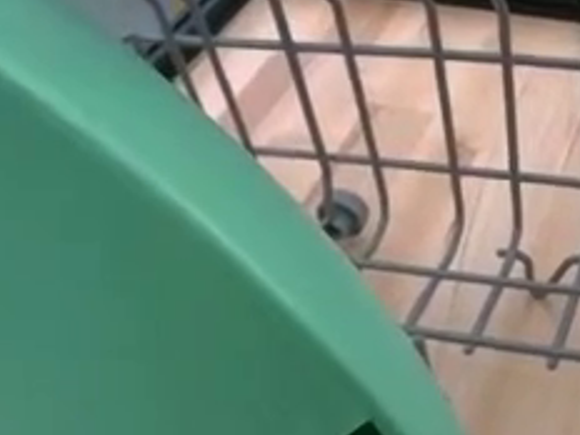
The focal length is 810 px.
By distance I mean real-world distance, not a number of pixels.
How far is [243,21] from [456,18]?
0.512 ft

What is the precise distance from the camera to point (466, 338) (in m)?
0.360

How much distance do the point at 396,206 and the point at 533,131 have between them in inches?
4.04

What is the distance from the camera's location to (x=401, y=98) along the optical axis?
1.723 feet

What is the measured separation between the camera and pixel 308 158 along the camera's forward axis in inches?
19.29

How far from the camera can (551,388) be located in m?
0.343

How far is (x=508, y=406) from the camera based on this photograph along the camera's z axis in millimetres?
341

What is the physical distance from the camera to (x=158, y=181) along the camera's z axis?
0.075 meters

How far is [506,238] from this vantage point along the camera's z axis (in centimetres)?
41.9

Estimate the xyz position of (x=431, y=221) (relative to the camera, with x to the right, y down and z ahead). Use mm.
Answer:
(77, 2, 438)

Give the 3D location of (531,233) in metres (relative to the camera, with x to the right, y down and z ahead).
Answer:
(0.128, 0.008, 0.417)

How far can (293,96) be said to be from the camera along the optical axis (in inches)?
21.60

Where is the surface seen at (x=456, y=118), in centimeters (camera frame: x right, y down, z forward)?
(10.4, -6.1, 50.1)

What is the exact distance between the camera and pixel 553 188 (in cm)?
43.9
